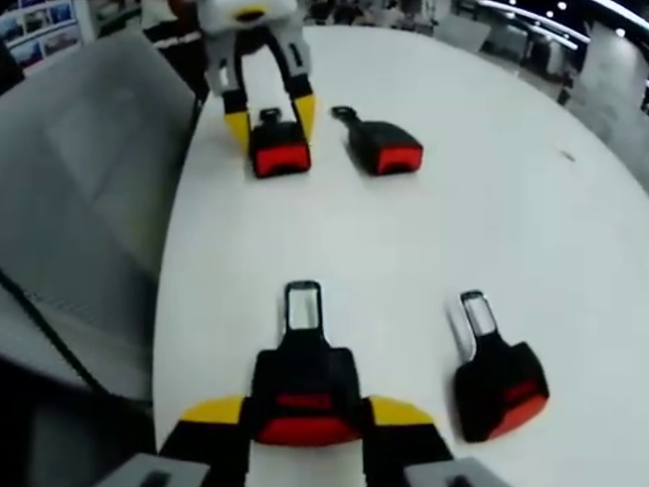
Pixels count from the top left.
**What distance separates the surface at (473, 207) from the camera?**
Roughly 22.1 cm from the viewpoint.

**Estimate the camera's range to the surface at (390, 216).**
That's 20.8 cm.

**Distance from camera to the surface at (294, 175): does it exceed 38 cm?**
no

